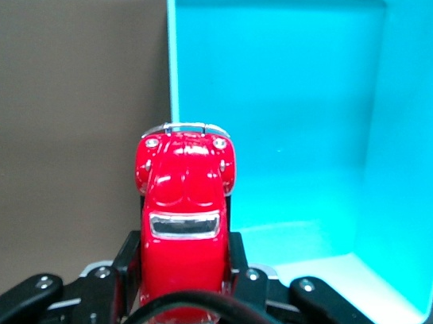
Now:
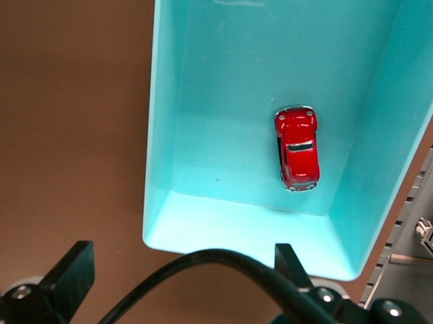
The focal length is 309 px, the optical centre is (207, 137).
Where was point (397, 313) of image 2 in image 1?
on the gripper
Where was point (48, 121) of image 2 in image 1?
out of view
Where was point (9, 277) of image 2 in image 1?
out of view
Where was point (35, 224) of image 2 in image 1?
out of view
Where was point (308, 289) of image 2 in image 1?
on the gripper
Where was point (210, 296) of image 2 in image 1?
out of view
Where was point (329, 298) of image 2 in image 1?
on the gripper
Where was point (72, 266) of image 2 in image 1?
on the gripper
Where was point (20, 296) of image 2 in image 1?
on the gripper
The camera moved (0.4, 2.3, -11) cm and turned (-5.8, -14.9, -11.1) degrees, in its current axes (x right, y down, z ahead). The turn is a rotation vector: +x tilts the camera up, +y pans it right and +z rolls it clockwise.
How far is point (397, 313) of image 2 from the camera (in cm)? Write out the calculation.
Same point in image 1: it moves with the camera, so can't triangulate
Depth: about 9.2 cm
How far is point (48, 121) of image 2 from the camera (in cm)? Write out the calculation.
Same point in image 1: out of view, so can't triangulate
Depth: about 39.1 cm
